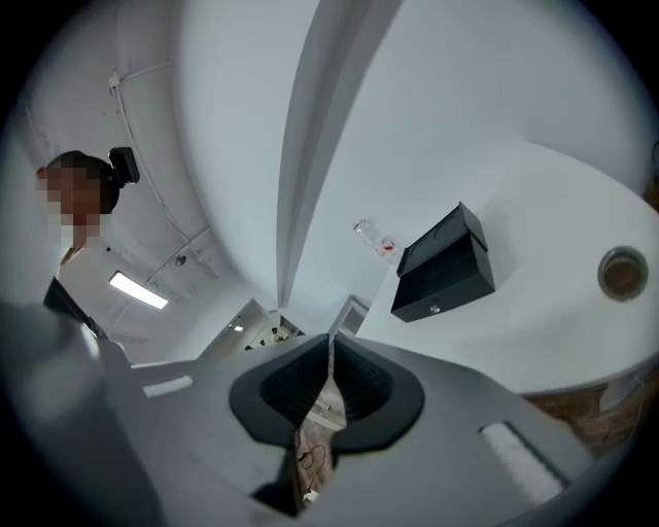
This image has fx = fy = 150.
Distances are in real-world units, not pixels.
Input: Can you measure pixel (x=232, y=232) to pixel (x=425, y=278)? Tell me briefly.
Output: ~1887 mm
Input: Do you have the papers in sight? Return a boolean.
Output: false
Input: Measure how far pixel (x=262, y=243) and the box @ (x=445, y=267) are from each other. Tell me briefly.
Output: Estimated: 1303 mm.
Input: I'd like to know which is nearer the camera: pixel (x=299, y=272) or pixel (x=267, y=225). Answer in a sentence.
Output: That would be pixel (x=267, y=225).
